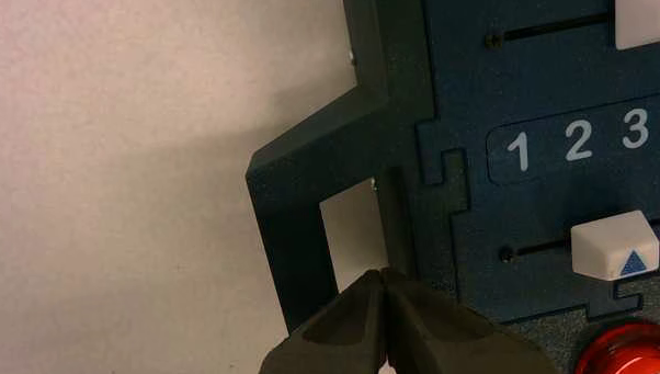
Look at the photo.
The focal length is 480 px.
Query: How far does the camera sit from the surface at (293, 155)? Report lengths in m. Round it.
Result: Roughly 0.11 m from the viewpoint.
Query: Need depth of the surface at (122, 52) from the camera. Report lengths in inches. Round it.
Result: 6 in or so.
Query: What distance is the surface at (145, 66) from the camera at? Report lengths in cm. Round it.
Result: Roughly 15 cm from the viewpoint.
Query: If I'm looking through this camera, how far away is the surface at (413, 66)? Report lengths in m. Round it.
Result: It's about 0.10 m away.
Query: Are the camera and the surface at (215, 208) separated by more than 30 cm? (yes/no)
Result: No
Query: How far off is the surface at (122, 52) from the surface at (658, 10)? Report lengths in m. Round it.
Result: Best guess: 0.14 m.
